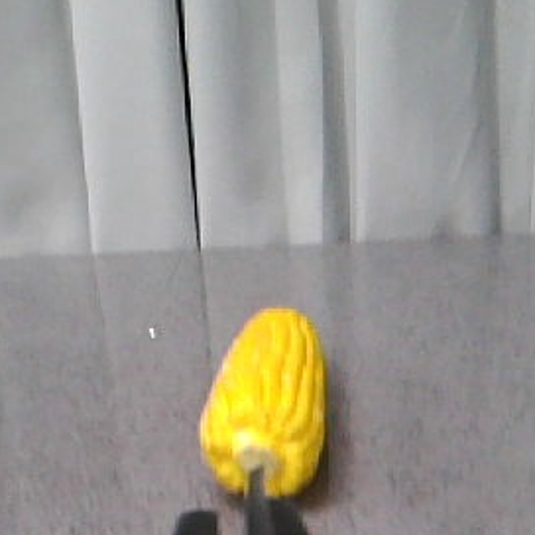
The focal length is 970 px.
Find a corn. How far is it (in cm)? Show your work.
Location: (264, 406)
Edge pixels: (207, 403), (323, 403)
Size in the image = 323 − 207 = 116 px
True size ≈ 4.9 cm
Distance = focal length × true size / size in the image = 970 × 4.9 / 116 = 41.0 cm
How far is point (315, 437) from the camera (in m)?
0.391
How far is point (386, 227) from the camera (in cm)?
78.3
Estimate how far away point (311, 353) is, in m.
0.460
